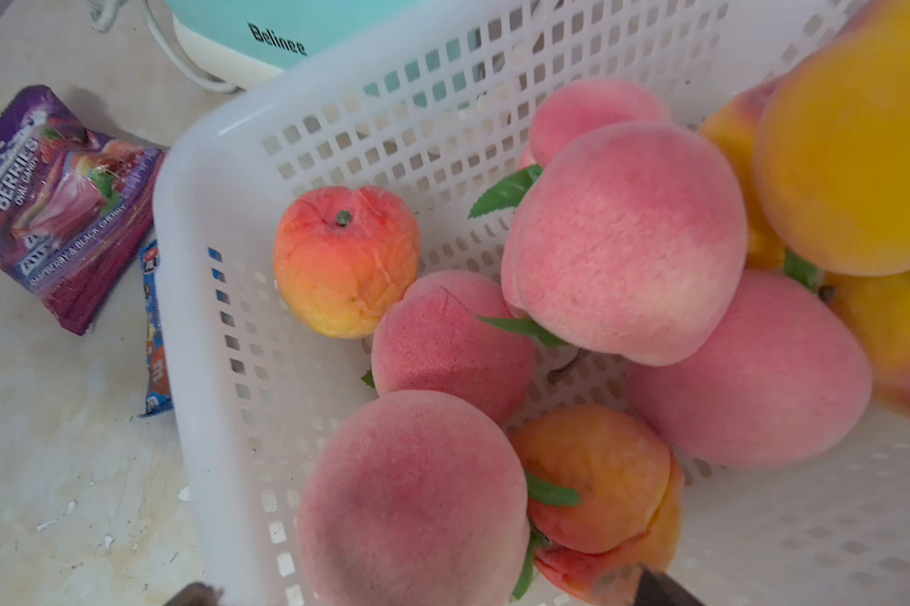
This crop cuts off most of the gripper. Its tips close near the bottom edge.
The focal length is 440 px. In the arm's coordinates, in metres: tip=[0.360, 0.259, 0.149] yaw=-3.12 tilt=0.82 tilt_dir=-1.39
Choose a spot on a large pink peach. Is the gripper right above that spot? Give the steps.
Large pink peach: at (411, 518)
Going straight down, the gripper lands at: (444, 589)
Offset right in the image ≈ -0.009 m
Offset up in the image ≈ 0.017 m
Image right, in the arm's axes = (cos(yaw), sin(yaw)) = (cos(-3.12), sin(-3.12)) = (-1.000, -0.022)
Image up, in the arm's axes = (-sin(yaw), cos(yaw)) = (0.022, -1.000)
Move = offset right · image right + offset up · image up = -0.009 · (-1.000, -0.022) + 0.017 · (0.022, -1.000) = (0.009, -0.017) m
Target = tip + move = (0.360, 0.259) + (0.009, -0.017) = (0.369, 0.242) m
Distance to move = √(0.009² + (-0.017)²) = 0.019 m
Lined up (within 0.02 m)? 0.019 < 0.02, so yes
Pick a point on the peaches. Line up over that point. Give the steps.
Peaches: at (627, 242)
Going straight down, the gripper lands at: (444, 589)
Offset right in the image ≈ 0.056 m
Offset up in the image ≈ 0.089 m
Image right, in the arm's axes = (cos(yaw), sin(yaw)) = (cos(-3.12), sin(-3.12)) = (-1.000, -0.022)
Image up, in the arm's axes = (-sin(yaw), cos(yaw)) = (0.022, -1.000)
Move = offset right · image right + offset up · image up = 0.056 · (-1.000, -0.022) + 0.089 · (0.022, -1.000) = (-0.054, -0.090) m
Target = tip + move = (0.360, 0.259) + (-0.054, -0.090) = (0.306, 0.169) m
Distance to move = √((-0.054)² + (-0.090)²) = 0.105 m
Already lined up (within 0.02 m)? 0.105 ≥ 0.02, so no
